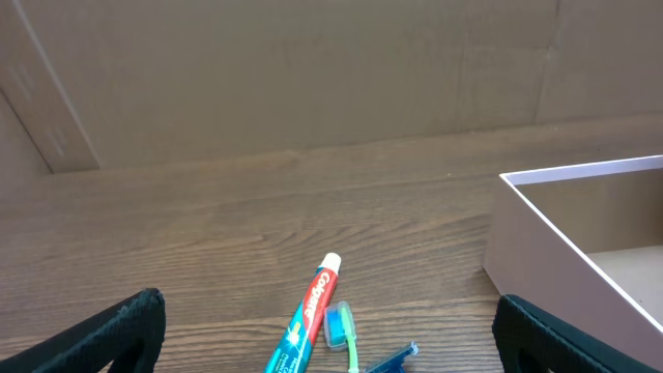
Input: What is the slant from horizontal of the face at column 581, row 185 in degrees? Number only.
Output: 86
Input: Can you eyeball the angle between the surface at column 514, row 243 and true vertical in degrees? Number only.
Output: 3
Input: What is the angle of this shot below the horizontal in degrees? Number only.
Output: 30
